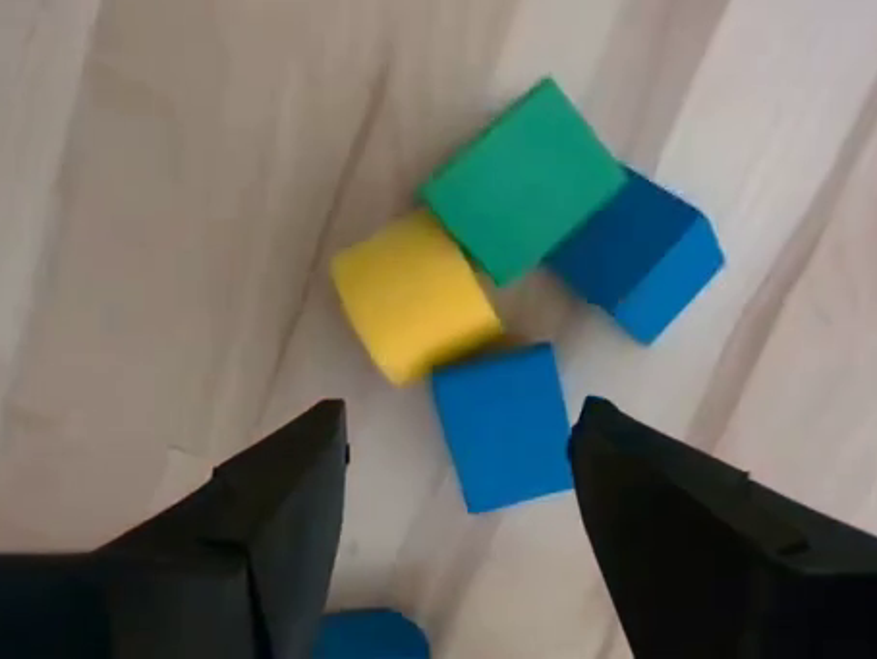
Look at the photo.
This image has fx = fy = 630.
Looking at the yellow cube near (412, 292), how wide is it?

Roughly 3.1 cm

the depth at the yellow cube near (412, 292)?

Roughly 14.5 cm

Tell me how wide the green cube near (518, 178) is.

Roughly 3.9 cm

Looking at this photo, what's the depth of the green cube near (518, 178)?

Roughly 14.1 cm

Length of the straight line joining the yellow cube near (412, 292) and the green cube near (518, 178)?

Roughly 3.5 cm

